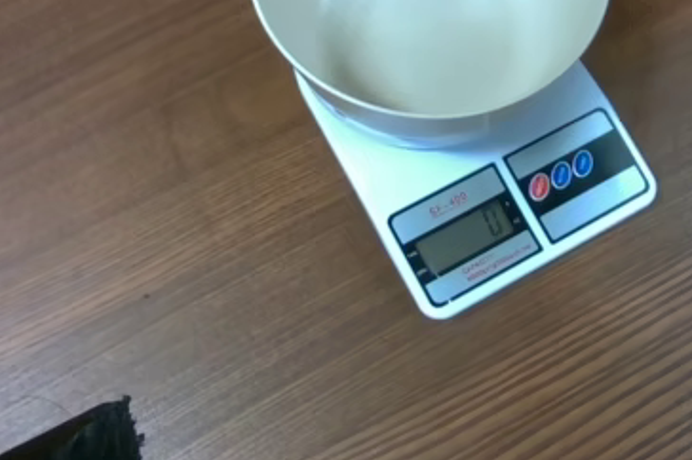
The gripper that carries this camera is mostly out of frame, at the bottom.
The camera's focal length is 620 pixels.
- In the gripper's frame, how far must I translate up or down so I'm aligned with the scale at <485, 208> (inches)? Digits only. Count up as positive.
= -3
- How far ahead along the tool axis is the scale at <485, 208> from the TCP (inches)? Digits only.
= 9
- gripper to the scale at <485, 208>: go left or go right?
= right
